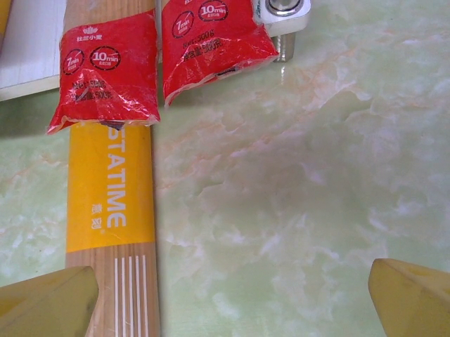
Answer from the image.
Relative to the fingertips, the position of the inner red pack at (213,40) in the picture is higher.
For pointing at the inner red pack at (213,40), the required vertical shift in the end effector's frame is up.
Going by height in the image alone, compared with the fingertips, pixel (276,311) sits lower.
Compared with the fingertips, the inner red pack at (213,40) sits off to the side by 1.1 cm left.
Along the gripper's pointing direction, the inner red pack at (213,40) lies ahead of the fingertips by 12.8 cm.
